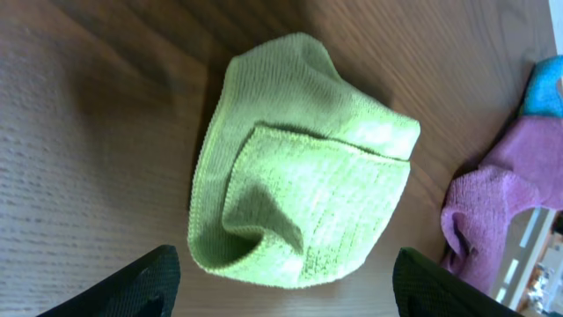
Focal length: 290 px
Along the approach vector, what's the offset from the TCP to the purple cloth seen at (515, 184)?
10.2 inches
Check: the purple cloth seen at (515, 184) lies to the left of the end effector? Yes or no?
no
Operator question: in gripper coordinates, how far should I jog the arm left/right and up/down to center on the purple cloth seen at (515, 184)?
12.3 inches right / 5.0 inches down
